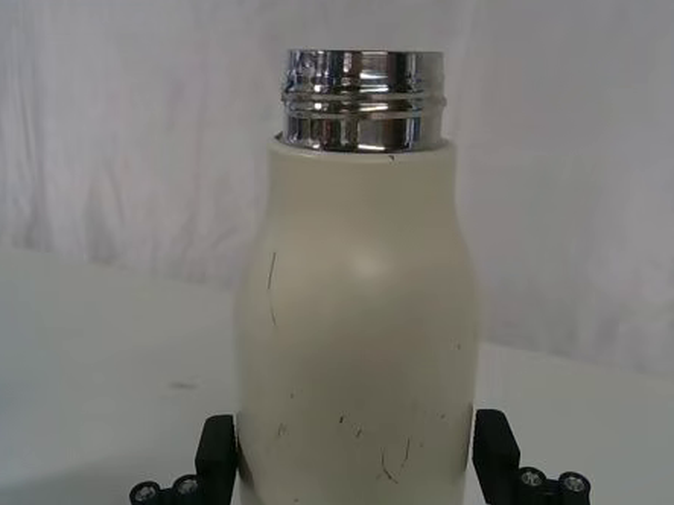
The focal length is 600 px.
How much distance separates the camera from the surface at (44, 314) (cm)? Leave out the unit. 54.3
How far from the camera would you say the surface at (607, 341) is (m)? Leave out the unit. 0.504
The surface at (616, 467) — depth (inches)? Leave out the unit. 13.3
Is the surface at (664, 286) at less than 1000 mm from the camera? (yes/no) Yes
